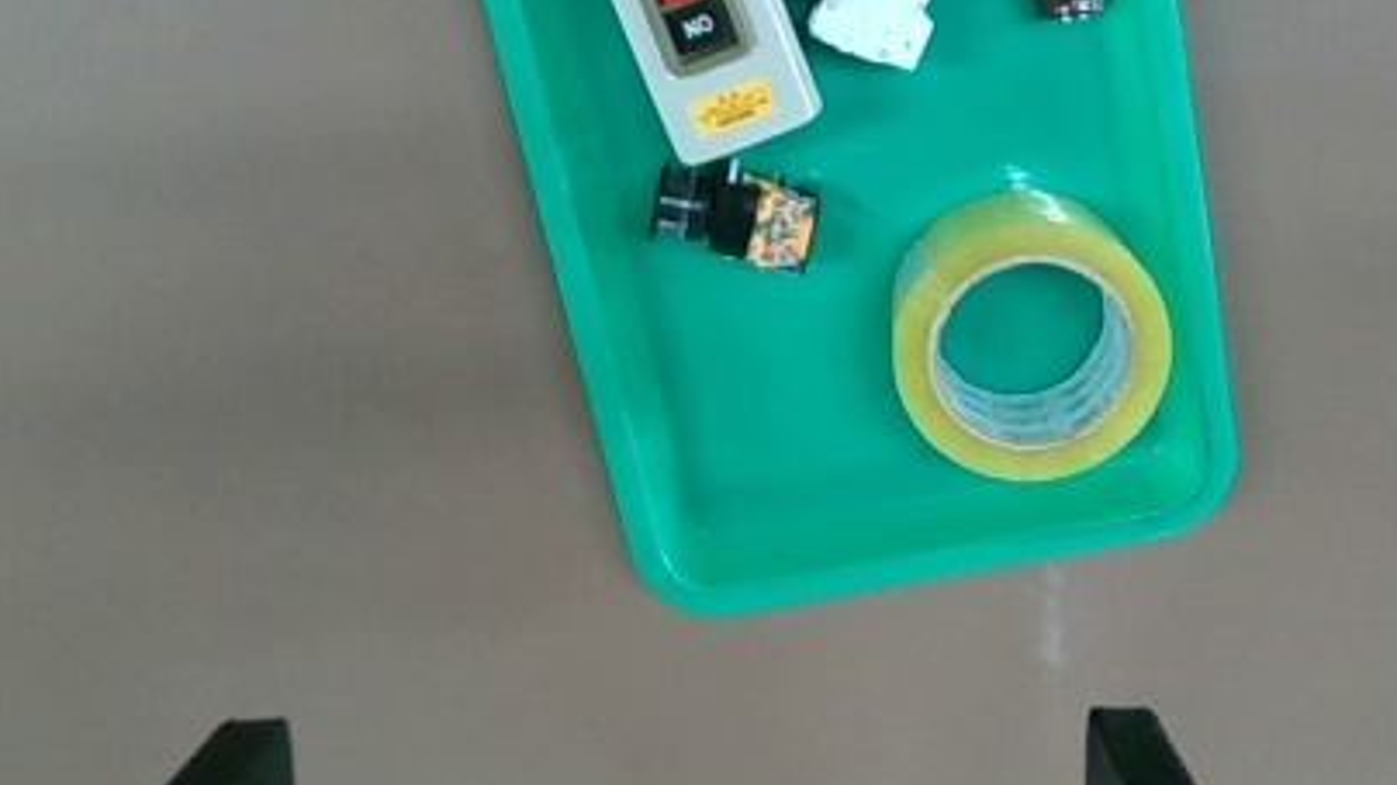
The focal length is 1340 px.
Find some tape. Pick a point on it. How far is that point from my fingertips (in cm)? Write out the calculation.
Where the fingertips would meet: pixel (698, 739), depth ≈ 16.4 cm
Tape: pixel (928, 375), depth ≈ 53.7 cm
Ahead = object depth - fingertip depth = 53.7 - 16.4 = 37.3 cm
Right of the fingertips ≈ 6.9 cm
Down from the fingertips ≈ -0.5 cm
Distance = sqrt(ahead^2 + right^2 + down^2) = sqrt(37.3^2 + 6.9^2 + (-0.5)^2) = 37.9 cm
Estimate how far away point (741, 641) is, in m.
0.63
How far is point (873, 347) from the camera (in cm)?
58.5
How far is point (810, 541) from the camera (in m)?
0.60
